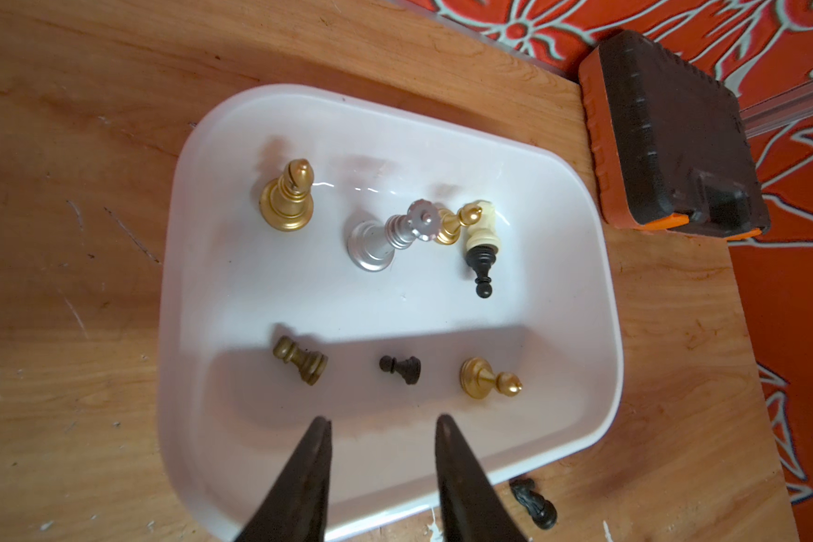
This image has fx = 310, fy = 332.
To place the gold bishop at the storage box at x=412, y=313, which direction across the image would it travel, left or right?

right

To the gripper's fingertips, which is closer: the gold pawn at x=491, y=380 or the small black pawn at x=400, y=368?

the small black pawn

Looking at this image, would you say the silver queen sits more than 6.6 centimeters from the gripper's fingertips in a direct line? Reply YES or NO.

YES

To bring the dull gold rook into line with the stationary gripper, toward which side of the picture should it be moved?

right

